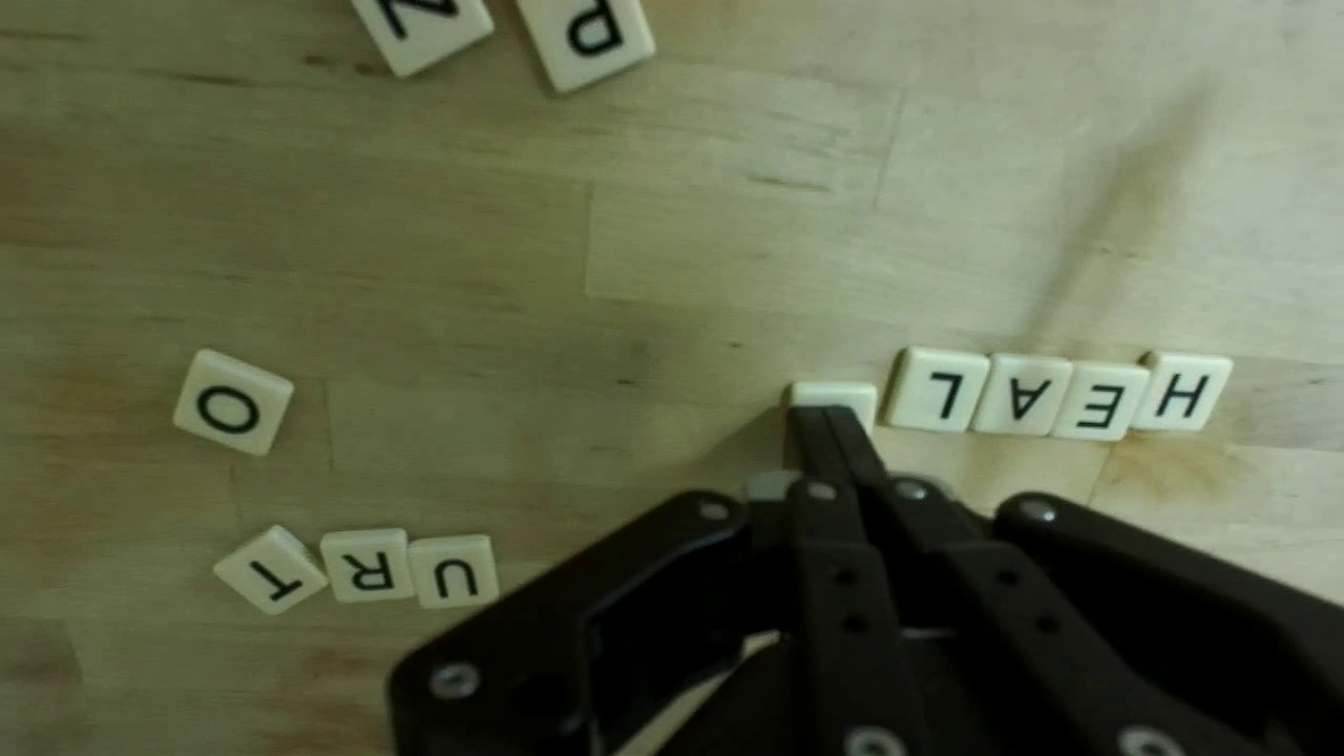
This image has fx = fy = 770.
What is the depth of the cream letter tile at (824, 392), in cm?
17.7
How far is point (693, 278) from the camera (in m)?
0.16
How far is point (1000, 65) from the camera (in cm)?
14.2
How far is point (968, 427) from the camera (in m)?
0.18
